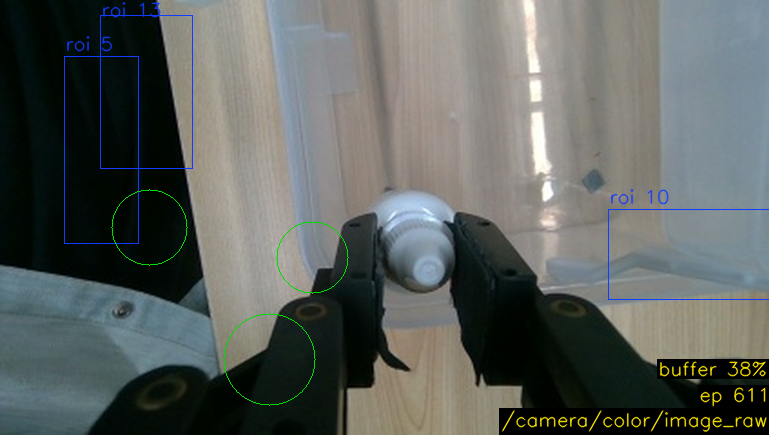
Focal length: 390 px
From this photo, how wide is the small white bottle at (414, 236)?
0.7 in

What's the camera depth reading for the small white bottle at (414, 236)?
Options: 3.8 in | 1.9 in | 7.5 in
3.8 in

